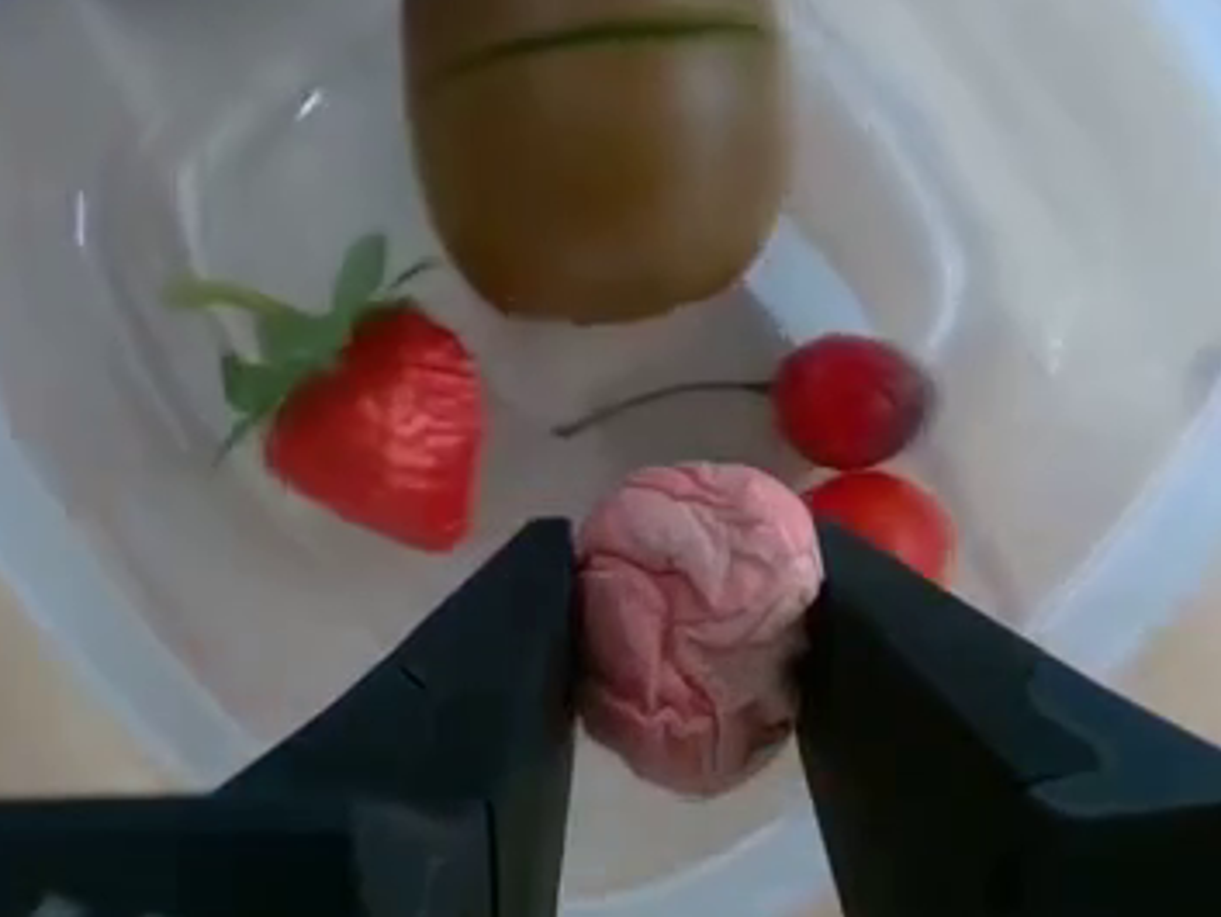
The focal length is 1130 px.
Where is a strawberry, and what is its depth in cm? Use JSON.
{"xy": [361, 375], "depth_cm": 15.8}
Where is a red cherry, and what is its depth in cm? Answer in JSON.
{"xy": [852, 389], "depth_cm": 17.4}
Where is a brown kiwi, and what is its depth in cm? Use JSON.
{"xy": [589, 36], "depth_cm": 14.3}
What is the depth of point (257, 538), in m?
0.180
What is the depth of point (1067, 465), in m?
0.187
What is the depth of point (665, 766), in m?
0.091
